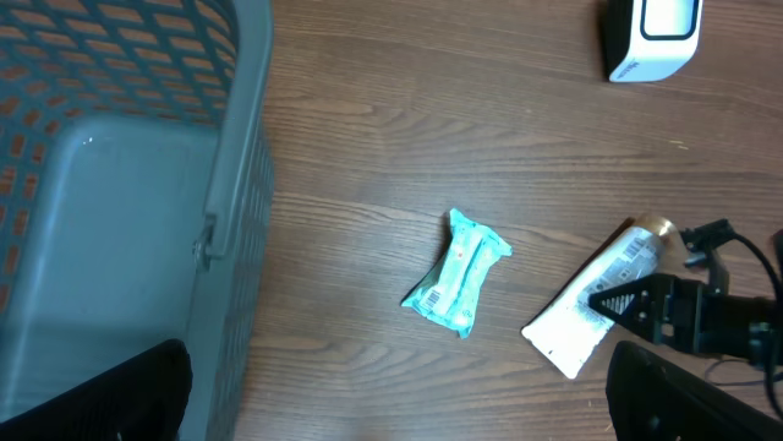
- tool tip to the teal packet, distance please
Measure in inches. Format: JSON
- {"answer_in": 14.0}
